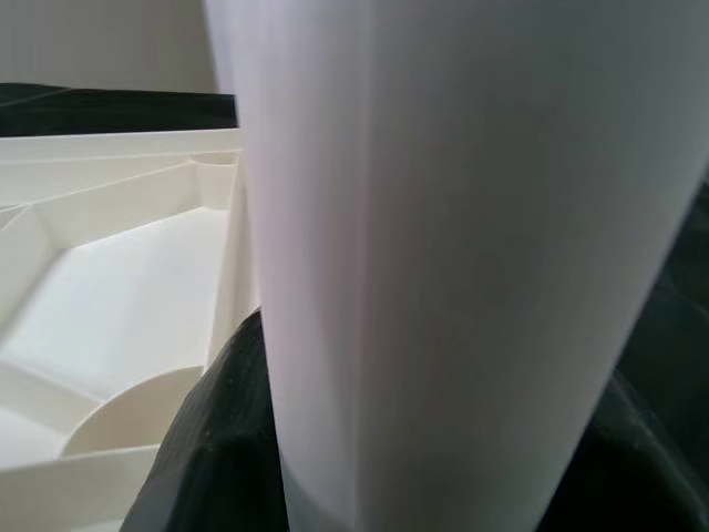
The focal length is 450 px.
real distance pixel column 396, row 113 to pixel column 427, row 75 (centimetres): 0.4
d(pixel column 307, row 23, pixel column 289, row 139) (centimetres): 1.2
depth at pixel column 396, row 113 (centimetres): 4.3
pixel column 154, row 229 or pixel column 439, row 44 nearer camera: pixel column 439, row 44
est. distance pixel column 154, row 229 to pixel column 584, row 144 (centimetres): 28.8
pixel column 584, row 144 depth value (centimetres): 4.5
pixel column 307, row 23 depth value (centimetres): 4.3
